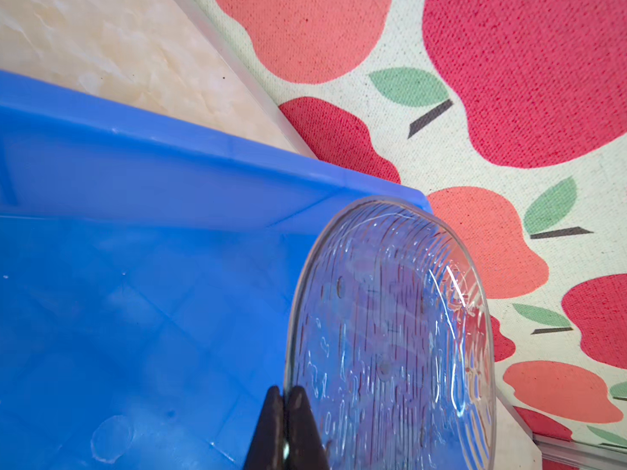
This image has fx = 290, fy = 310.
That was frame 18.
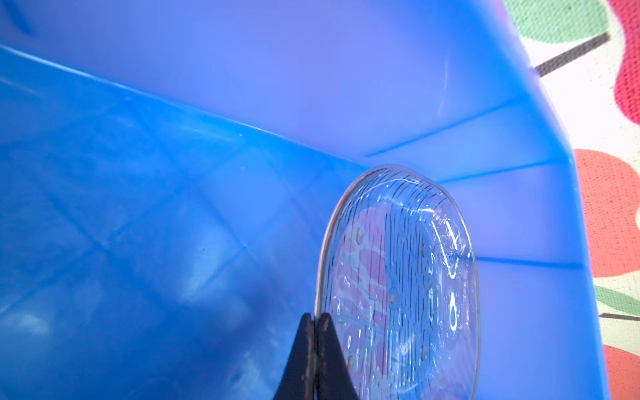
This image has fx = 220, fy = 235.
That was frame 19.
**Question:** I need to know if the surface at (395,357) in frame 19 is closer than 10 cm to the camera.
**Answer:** nope

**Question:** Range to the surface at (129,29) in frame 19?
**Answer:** 6.8 cm

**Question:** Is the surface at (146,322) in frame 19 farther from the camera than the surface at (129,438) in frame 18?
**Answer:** nope

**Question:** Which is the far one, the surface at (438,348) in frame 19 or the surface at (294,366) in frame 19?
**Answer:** the surface at (438,348) in frame 19

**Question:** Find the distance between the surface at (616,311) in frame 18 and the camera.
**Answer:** 36.5 cm

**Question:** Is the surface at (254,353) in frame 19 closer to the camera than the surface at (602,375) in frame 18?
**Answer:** yep

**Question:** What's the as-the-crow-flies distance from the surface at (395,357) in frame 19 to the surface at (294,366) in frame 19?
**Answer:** 10.9 cm

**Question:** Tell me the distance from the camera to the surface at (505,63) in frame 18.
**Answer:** 23.5 cm

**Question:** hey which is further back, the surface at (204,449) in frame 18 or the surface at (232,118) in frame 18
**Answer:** the surface at (232,118) in frame 18

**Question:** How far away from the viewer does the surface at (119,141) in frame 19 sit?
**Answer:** 8.1 cm

